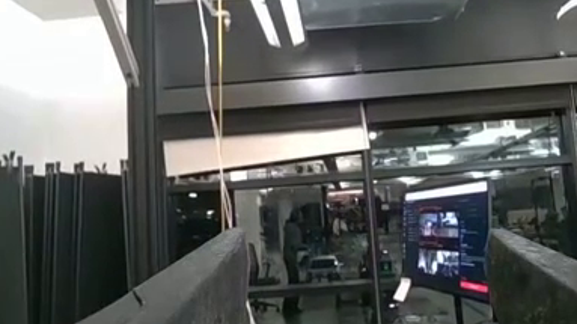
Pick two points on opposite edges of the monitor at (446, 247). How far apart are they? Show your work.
Real size ≈ 29.8 cm
Edges: (446, 187), (446, 291)
Size in the image = 291 - 187 = 104 px
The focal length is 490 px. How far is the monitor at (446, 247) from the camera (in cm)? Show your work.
Distance = focal length · real size / size in the image = 490 · 29.8 / 104 = 140.4 cm
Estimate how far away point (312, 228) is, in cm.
369.6
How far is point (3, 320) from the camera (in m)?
2.187
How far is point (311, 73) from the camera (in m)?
3.609
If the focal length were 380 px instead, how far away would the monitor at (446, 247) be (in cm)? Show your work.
Distance = focal length · real size / size in the image = 380 · 29.8 / 104 = 108.9 cm
